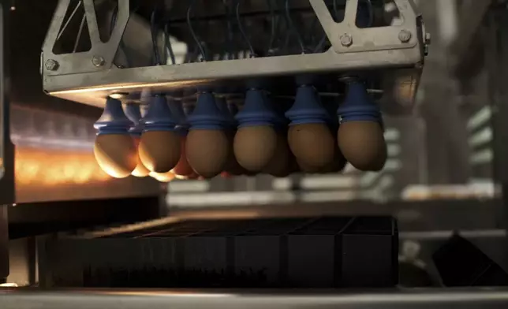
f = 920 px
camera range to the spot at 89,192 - 42.8 in
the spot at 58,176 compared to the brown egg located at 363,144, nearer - The brown egg located at 363,144
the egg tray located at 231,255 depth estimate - 33.4 in
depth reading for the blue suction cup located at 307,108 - 33.5 in
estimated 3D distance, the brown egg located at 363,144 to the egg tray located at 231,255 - 6.2 in
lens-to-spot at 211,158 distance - 33.5 in
